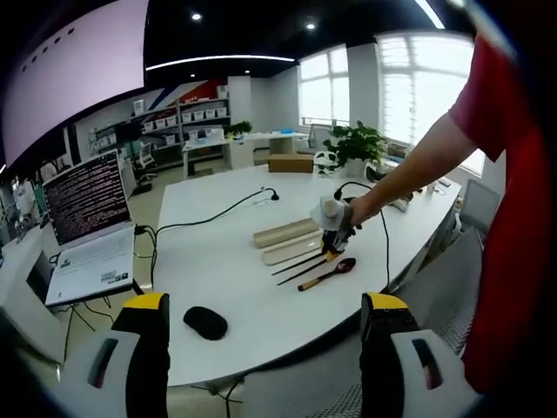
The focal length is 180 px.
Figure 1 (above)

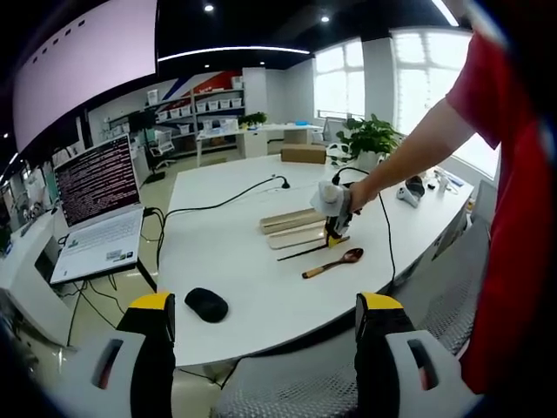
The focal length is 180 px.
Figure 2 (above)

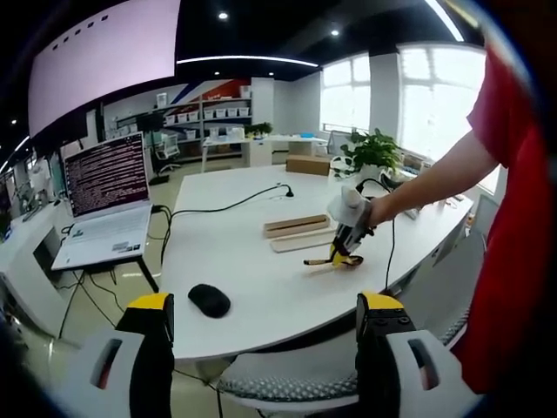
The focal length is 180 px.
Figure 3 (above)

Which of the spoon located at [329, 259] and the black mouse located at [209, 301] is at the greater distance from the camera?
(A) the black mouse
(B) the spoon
B
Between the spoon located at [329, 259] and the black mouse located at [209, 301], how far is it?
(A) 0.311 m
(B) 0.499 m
A
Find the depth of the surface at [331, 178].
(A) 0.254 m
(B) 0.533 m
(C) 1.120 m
C
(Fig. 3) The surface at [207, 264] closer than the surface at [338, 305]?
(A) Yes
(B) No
B
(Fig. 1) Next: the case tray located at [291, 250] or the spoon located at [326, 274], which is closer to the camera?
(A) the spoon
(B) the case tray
A
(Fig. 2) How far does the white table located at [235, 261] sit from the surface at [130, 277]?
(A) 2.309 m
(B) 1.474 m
B
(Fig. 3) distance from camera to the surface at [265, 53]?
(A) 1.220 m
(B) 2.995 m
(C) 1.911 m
B
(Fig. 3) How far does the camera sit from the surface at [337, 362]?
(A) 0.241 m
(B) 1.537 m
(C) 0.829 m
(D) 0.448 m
A
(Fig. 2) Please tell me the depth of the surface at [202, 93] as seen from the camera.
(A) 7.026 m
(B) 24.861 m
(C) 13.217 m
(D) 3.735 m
D
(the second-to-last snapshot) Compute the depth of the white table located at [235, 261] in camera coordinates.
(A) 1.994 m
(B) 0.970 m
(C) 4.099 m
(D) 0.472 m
D
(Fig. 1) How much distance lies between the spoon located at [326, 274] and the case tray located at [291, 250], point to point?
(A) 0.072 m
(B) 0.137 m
B
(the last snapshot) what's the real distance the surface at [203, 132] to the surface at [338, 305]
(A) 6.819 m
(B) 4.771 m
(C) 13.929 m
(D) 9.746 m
B
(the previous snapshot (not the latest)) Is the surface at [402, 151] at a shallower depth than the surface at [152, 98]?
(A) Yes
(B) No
A
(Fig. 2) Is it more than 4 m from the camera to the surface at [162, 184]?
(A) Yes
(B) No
B
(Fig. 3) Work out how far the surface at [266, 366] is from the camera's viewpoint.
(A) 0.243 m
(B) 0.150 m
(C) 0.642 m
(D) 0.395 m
A
